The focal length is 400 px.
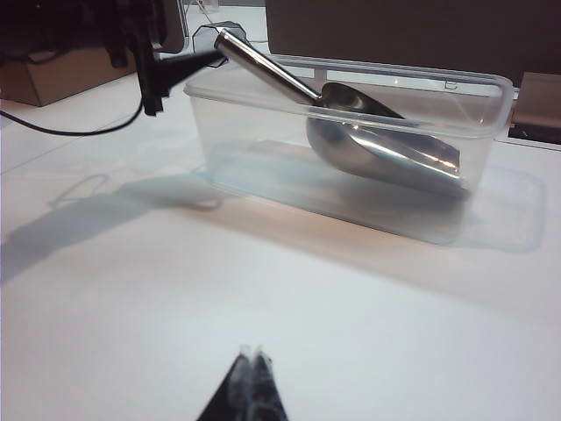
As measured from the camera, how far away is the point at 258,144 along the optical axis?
1.251 feet

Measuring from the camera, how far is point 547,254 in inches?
12.41

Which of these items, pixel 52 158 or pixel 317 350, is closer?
pixel 317 350

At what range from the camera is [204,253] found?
1.109 ft

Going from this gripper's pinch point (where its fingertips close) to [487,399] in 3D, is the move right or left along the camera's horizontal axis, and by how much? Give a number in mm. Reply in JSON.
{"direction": "right", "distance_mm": 121}

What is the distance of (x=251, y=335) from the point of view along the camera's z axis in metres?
0.27

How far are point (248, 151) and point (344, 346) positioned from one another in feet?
0.70

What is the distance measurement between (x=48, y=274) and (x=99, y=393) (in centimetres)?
13.4

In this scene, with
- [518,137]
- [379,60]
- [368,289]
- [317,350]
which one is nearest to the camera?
[317,350]

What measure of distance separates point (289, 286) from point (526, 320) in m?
0.16

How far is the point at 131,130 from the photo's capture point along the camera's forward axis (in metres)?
0.56

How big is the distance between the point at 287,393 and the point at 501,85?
308mm

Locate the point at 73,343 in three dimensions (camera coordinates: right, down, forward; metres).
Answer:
(-0.143, 0.089, 0.269)

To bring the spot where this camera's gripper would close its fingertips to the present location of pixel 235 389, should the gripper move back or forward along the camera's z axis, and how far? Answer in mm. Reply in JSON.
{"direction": "back", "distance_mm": 24}

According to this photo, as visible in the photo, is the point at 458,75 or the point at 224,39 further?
the point at 458,75

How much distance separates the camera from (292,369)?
0.797ft

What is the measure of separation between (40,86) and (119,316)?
1.757ft

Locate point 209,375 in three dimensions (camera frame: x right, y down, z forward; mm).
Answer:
(-46, 100, 243)

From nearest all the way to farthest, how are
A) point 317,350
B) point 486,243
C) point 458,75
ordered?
point 317,350, point 486,243, point 458,75

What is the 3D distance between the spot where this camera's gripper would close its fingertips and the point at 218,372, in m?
0.15

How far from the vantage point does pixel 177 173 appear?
17.94 inches

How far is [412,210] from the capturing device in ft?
1.14

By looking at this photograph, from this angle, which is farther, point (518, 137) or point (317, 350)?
point (518, 137)

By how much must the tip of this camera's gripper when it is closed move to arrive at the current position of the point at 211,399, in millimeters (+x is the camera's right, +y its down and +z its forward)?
(-33, 64, 118)

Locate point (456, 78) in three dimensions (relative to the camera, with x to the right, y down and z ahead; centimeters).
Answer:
(16.4, -12.8, 38.8)

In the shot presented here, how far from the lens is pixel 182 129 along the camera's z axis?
55.7cm

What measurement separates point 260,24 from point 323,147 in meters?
0.79
